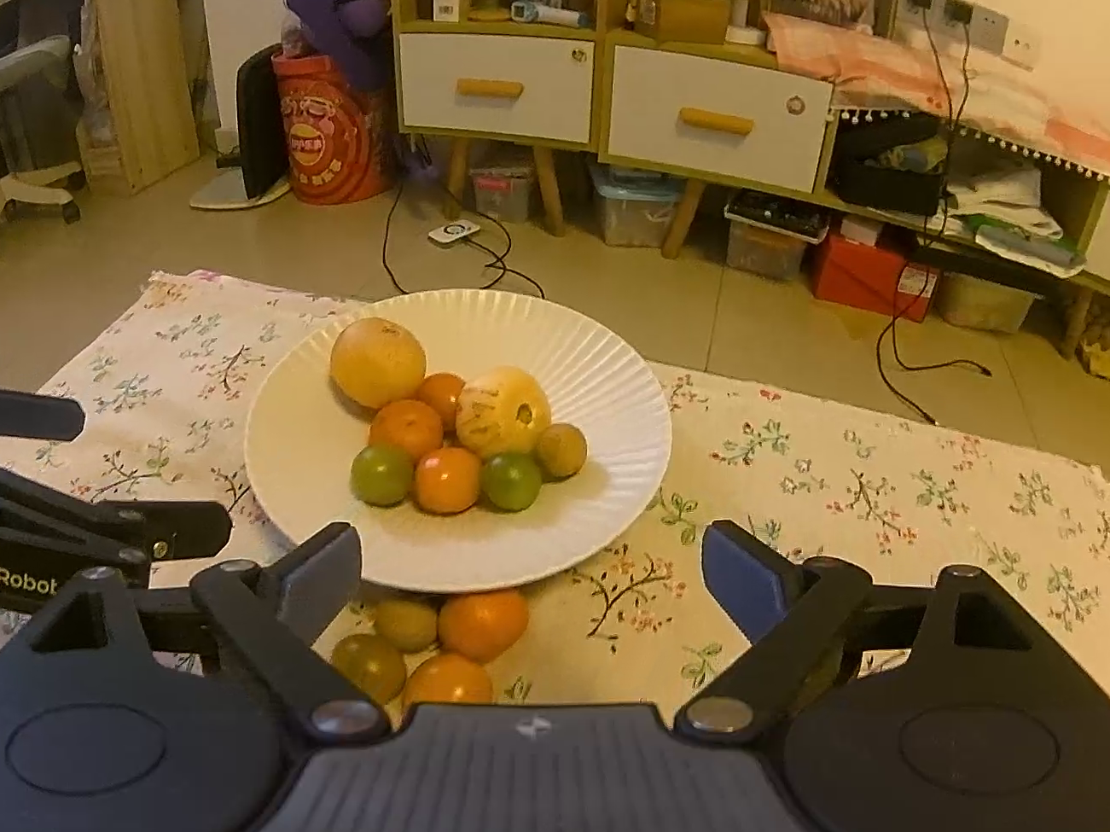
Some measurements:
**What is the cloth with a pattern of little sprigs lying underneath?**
the plate and some fruit

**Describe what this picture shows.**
A gripper is poised over a floral cloth with a white plate of assorted round fruit, more fruit lies beside the plate, and a cabinet with white drawers stands in the background.

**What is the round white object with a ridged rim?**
a plate

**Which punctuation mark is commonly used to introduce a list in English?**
a colon

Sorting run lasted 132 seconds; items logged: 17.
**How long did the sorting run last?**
132 seconds

**I'd like the distance from the camera to the pale yellow fruit at <502, 412>.**
Around 30.5cm

